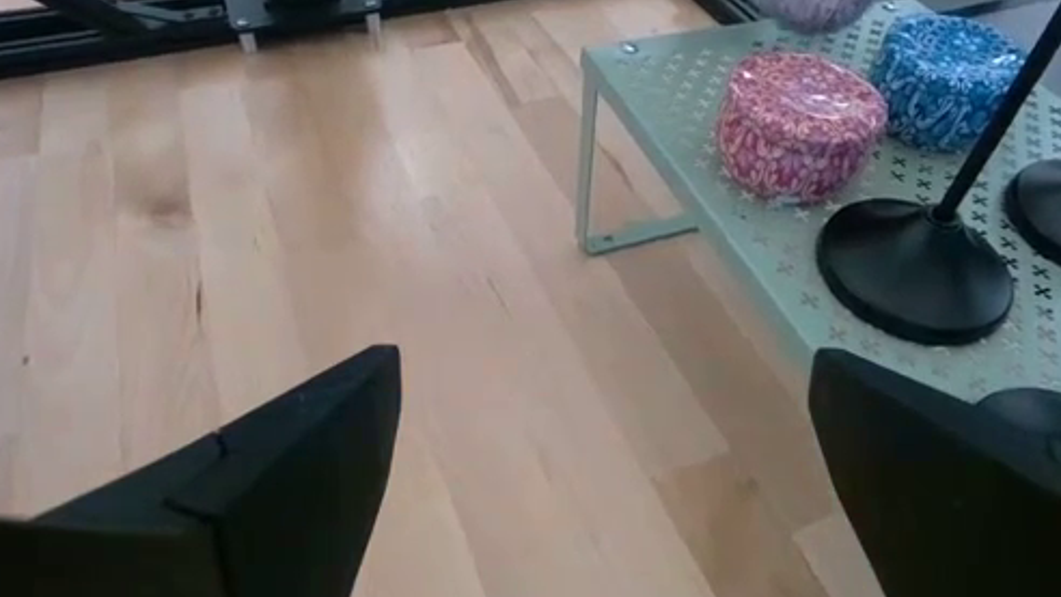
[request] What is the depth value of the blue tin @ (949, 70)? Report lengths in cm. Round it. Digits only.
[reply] 29
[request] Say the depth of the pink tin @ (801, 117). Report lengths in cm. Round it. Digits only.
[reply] 26
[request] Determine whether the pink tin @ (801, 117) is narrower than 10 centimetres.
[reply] Yes
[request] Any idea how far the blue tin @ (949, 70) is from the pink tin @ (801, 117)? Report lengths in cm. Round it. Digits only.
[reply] 9
